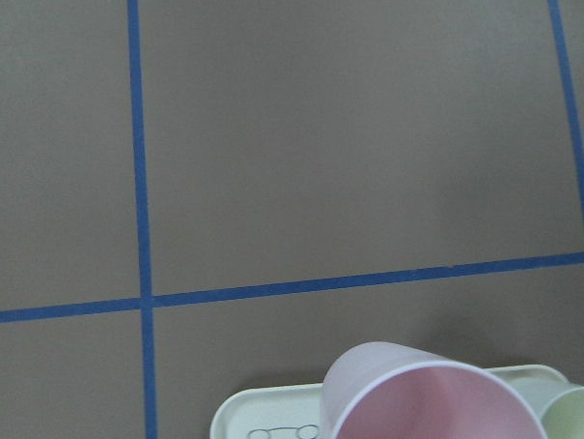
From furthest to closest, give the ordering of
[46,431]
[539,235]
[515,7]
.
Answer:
[515,7] > [539,235] > [46,431]

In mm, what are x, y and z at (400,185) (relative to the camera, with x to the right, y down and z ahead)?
(98, -31, 407)

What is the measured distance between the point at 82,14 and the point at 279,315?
33.0 cm

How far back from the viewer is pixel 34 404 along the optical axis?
373mm

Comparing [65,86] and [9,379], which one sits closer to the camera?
[9,379]

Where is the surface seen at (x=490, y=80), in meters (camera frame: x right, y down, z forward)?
(0.187, -0.131, 0.424)

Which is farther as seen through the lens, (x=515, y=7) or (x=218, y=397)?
(x=515, y=7)

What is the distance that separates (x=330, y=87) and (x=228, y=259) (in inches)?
7.23

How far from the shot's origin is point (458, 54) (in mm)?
426

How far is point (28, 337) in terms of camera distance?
379mm

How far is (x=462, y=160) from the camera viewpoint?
16.24 inches

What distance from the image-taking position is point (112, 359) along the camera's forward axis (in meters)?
0.379

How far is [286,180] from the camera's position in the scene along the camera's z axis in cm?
40.5

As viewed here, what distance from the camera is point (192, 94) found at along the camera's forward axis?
0.412 metres

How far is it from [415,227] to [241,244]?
0.512ft

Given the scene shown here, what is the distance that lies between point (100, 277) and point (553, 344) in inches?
15.77

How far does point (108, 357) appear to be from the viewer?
37.9 cm

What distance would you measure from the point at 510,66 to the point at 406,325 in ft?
0.862

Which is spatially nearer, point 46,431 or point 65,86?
point 46,431

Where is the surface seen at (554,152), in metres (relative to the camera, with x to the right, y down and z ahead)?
(0.244, -0.062, 0.416)

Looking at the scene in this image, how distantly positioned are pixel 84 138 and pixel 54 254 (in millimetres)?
106

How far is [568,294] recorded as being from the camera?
0.399 m

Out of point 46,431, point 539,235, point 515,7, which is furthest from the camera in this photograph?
point 515,7
